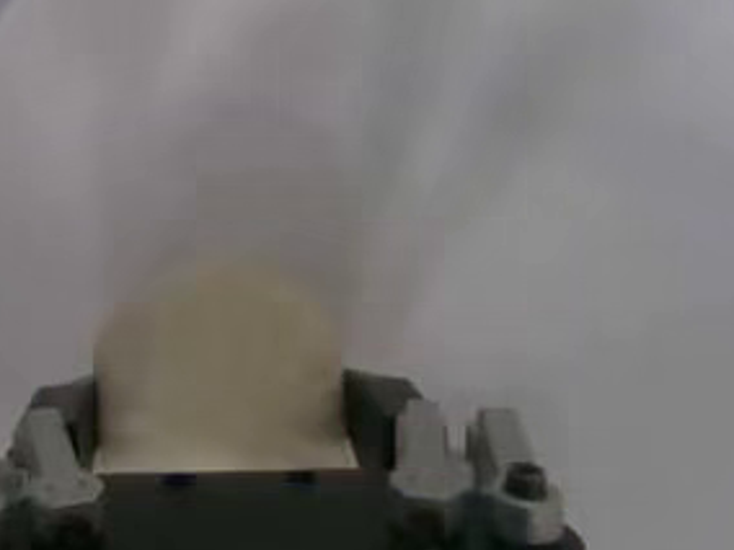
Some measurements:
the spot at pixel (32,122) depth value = 220 millimeters
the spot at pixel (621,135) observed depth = 263 millimeters
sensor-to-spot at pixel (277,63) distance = 242 millimeters
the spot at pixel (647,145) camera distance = 264 millimeters
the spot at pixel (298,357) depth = 228 millimeters
